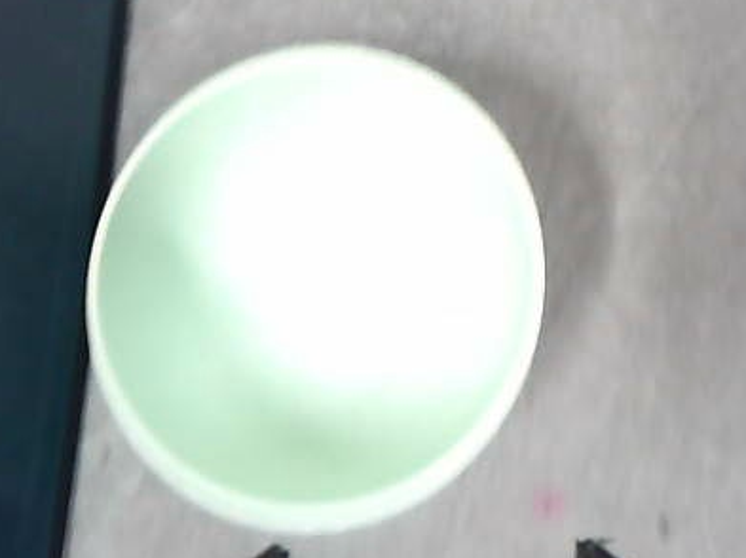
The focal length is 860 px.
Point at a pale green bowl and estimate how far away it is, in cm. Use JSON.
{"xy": [317, 278], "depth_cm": 30.4}
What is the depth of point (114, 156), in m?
0.32
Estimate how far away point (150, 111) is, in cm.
31.9
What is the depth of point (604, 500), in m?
0.28
